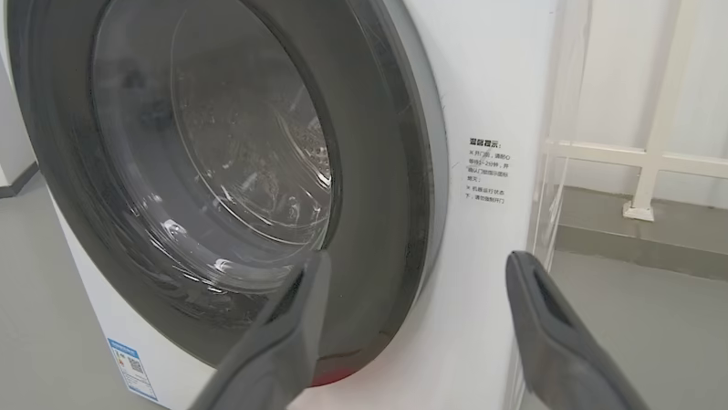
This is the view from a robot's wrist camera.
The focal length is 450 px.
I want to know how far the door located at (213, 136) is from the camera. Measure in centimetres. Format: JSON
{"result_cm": 51.3}
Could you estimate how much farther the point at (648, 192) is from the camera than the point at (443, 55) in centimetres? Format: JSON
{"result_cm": 71.6}
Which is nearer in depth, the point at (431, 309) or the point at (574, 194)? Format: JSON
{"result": "point at (431, 309)"}
